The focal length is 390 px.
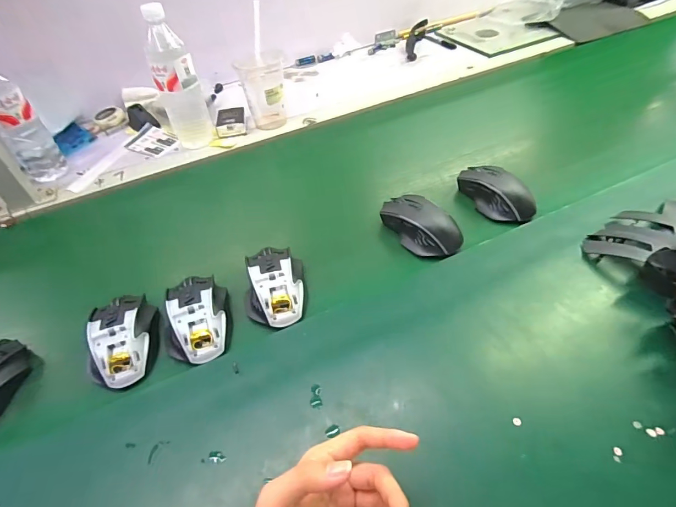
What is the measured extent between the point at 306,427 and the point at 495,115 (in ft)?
3.233

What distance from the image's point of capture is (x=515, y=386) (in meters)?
0.382

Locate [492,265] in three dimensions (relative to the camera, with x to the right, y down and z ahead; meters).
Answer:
(0.187, 0.015, 0.489)

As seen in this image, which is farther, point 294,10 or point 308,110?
point 294,10

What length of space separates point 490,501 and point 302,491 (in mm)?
174

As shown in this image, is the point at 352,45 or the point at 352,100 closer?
the point at 352,100

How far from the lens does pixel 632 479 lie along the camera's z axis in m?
0.329

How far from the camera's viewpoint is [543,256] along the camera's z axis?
1.624 feet

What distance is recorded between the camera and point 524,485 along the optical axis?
1.069ft

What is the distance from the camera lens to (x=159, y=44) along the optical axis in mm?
583

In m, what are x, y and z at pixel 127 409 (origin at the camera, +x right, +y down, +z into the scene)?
(-0.211, 0.157, 0.383)

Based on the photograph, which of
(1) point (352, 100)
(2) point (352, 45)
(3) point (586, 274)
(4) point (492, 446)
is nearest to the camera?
(4) point (492, 446)

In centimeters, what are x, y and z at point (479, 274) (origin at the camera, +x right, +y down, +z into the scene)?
(17.0, 2.6, 48.2)

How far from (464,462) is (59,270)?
72.5 cm

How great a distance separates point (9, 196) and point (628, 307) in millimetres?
845

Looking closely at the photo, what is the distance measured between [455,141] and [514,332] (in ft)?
2.493

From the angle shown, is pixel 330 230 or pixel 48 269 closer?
pixel 48 269

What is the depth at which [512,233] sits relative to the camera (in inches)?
20.47

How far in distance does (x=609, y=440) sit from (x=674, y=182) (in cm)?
41.2

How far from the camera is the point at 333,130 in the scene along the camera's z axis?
882 millimetres

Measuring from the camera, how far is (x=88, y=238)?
0.735 m

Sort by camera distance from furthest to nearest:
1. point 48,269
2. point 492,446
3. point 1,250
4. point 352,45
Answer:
point 352,45 > point 48,269 > point 1,250 > point 492,446

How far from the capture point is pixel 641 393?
1.230 ft
